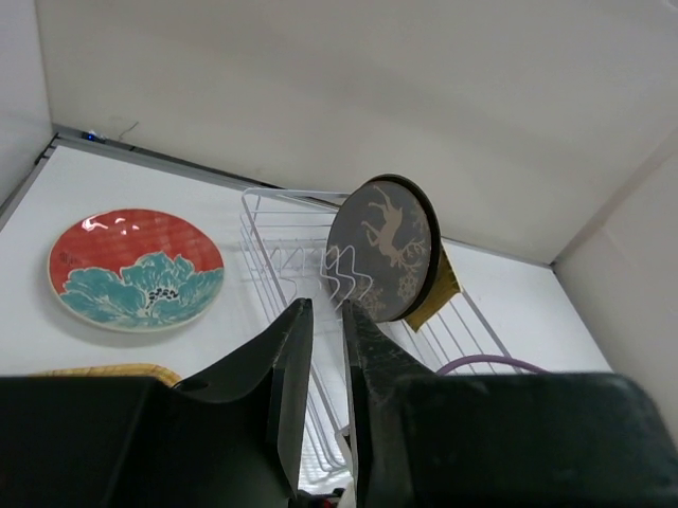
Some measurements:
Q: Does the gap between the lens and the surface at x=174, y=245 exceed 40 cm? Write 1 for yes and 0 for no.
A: 1
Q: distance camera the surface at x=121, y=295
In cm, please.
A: 52.2 cm.
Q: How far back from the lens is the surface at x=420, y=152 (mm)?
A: 820 mm.
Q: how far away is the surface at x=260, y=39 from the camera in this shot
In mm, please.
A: 633 mm.
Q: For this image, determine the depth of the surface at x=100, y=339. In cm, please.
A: 48.6 cm.
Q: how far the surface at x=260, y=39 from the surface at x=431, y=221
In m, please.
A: 0.388 m.
